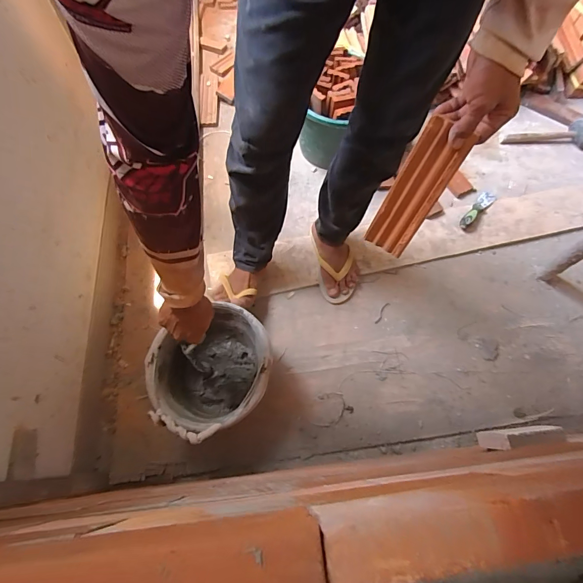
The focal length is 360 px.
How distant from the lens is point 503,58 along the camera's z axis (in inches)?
14.36

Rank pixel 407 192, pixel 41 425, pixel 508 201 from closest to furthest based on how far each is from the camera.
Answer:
pixel 407 192 < pixel 41 425 < pixel 508 201

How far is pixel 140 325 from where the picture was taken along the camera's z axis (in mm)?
922

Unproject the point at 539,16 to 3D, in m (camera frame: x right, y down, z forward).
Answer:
(0.236, -0.261, 0.342)

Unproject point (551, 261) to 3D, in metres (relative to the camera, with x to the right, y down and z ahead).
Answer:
(0.720, -0.083, 0.996)

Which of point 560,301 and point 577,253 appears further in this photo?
point 560,301

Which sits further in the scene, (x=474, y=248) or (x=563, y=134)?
(x=563, y=134)

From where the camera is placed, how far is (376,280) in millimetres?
979

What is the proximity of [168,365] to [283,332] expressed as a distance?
29.7cm

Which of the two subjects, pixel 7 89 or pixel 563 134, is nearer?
pixel 7 89

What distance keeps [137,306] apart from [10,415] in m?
0.422

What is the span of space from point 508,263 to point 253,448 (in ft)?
2.773

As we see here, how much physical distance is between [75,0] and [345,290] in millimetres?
781

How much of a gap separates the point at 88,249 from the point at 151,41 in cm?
66.5

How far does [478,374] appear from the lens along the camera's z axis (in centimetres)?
87.7

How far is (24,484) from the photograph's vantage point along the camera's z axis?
1.788 feet

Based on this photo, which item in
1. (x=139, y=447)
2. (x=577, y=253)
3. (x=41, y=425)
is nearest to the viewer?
(x=41, y=425)

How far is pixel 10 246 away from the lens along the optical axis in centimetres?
58.6

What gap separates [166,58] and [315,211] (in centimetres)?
81.3

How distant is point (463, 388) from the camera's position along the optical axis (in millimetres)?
860

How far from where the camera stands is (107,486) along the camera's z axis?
74.2 centimetres

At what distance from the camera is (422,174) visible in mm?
481

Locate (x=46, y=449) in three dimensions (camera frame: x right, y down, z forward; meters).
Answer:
(-0.416, 0.268, 0.610)
